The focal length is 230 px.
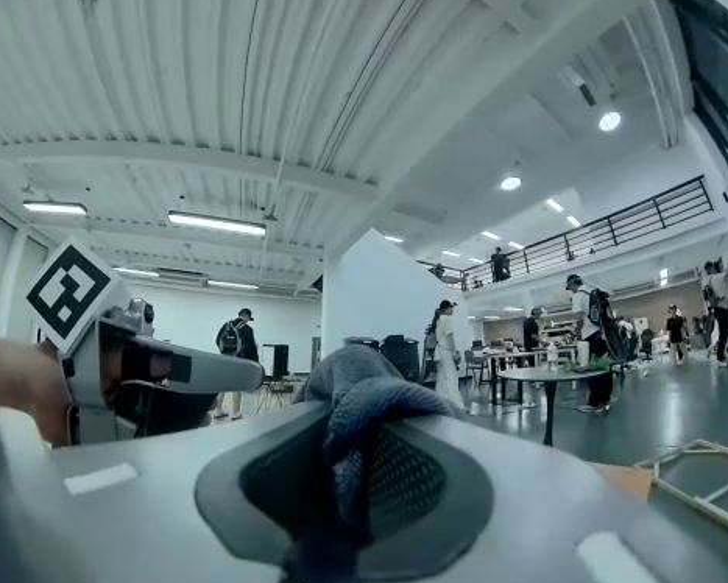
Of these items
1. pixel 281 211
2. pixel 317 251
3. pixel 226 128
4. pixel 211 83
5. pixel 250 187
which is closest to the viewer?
pixel 211 83

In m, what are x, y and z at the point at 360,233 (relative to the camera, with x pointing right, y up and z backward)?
(-0.040, 0.773, -3.049)

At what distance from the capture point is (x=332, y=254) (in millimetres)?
3753

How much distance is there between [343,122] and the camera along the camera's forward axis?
63.59 inches

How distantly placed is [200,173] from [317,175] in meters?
1.297

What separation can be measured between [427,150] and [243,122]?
1.483m

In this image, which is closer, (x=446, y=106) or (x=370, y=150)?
(x=446, y=106)

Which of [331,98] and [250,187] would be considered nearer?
[331,98]

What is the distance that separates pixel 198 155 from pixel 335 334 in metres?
3.057

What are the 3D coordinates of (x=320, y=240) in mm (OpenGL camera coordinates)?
(-721, 839, -3794)

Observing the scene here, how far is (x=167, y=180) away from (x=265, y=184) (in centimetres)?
118.7

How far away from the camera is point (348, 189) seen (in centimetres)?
228.0

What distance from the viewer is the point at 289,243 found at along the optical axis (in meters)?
3.857

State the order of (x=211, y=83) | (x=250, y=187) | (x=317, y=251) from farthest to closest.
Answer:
(x=317, y=251) → (x=250, y=187) → (x=211, y=83)

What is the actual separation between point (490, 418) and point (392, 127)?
342.8 centimetres

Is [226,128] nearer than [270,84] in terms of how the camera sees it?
No

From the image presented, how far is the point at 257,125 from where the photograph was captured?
1.558 metres

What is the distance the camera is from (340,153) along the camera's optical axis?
6.439 ft

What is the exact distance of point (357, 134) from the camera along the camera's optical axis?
5.744 feet

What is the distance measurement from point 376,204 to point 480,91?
57.22 inches

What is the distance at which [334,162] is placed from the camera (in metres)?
2.078

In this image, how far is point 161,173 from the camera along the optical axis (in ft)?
6.257

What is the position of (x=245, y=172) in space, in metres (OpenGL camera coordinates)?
(-1.068, 1.079, -1.846)
